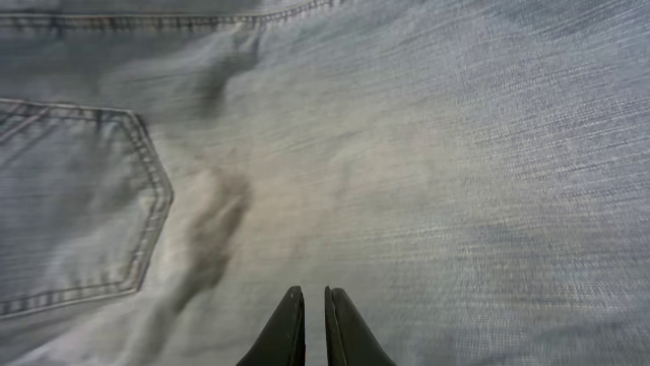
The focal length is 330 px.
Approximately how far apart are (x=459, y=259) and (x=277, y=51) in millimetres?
179

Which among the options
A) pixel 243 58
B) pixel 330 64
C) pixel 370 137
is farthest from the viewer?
pixel 243 58

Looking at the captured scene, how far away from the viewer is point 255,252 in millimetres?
203

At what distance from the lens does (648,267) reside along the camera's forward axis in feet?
0.39

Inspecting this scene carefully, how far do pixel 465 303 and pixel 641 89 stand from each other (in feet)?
0.37

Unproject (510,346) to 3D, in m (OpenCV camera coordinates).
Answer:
(0.077, 0.067, 0.133)

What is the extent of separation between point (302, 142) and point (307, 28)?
0.08 meters

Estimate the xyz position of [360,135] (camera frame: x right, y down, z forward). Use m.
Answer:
(0.022, -0.026, 0.187)

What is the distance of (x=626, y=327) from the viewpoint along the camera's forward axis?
0.12 meters

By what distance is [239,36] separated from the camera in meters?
0.26

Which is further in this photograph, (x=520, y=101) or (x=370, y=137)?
(x=370, y=137)

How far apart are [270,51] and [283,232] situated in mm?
130

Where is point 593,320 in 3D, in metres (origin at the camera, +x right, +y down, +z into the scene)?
(0.102, 0.052, 0.123)

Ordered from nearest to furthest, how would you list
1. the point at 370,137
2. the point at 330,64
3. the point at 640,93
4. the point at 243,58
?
the point at 640,93
the point at 370,137
the point at 330,64
the point at 243,58

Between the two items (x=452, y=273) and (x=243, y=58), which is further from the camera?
(x=243, y=58)

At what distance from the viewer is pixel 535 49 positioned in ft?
0.50

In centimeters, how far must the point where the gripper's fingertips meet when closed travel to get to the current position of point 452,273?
8.1

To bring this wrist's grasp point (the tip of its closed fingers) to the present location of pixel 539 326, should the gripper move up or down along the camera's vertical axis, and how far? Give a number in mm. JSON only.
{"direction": "down", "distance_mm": 23}

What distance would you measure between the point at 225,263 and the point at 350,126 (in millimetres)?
117

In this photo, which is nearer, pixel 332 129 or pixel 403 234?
pixel 403 234

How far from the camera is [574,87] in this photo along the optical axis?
0.14 meters

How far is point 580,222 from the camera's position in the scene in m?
0.13

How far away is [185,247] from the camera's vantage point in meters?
0.23

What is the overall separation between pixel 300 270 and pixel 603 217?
141mm

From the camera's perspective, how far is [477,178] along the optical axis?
15.3 centimetres

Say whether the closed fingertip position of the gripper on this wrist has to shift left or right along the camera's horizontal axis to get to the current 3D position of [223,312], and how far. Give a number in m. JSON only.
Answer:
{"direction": "left", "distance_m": 0.061}

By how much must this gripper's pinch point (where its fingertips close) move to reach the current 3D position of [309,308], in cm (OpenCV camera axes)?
(-0.7, 3.3, 8.3)
